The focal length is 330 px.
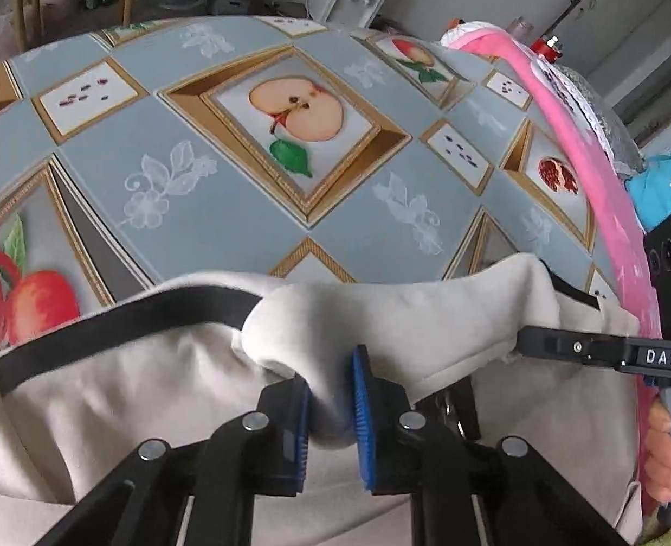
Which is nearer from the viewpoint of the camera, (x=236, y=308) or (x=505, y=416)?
(x=236, y=308)

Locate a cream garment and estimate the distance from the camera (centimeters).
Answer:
[121,400], 9.6 centimeters

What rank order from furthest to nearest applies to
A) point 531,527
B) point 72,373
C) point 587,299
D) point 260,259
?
point 587,299 > point 260,259 > point 72,373 > point 531,527

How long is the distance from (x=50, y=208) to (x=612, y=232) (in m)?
0.55

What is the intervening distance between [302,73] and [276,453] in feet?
0.83

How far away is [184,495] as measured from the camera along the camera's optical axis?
64mm

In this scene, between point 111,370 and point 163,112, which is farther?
point 163,112

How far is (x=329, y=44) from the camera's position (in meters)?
0.26

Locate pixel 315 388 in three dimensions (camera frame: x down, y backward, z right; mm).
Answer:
(38, -105, -7)

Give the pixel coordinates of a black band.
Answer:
[126, 325]

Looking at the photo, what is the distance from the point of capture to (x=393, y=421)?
0.265 ft

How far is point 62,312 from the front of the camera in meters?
0.11

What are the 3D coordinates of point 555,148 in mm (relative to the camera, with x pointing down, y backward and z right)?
(-153, -326, 272)

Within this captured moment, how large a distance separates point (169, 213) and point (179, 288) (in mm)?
46

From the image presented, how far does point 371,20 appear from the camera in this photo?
126.6 centimetres

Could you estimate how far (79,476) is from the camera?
7.4 centimetres

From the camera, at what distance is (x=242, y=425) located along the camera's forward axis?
7.6cm

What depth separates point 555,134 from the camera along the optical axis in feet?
1.17
